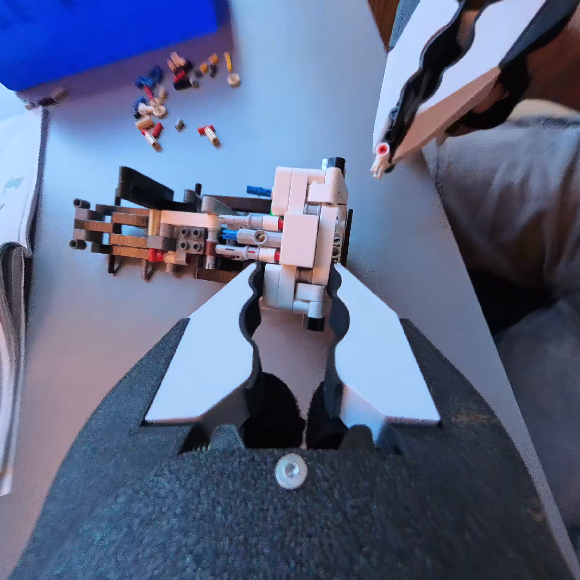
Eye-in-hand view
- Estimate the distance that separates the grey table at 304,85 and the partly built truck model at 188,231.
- It's about 209 millimetres.
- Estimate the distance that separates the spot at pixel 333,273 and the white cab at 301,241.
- It's about 22 millimetres.
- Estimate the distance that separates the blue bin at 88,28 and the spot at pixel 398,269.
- It's about 406 millimetres.
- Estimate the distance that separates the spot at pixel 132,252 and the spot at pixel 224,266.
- It's about 75 millimetres.
